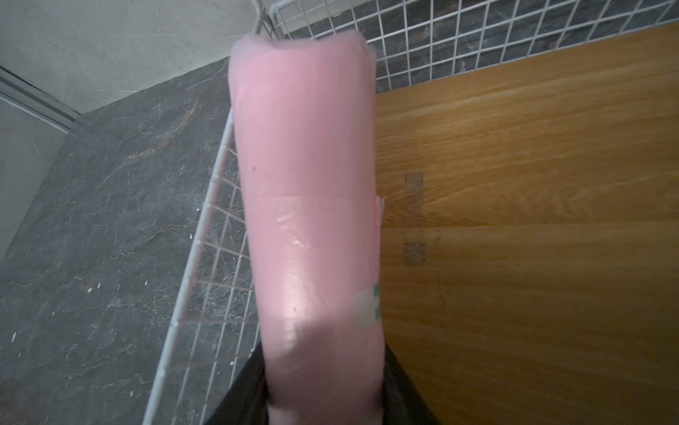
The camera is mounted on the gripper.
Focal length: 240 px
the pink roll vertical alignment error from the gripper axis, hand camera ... 3.5 in up
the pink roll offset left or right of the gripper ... 0.3 in to the left
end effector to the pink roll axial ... 0.3 in
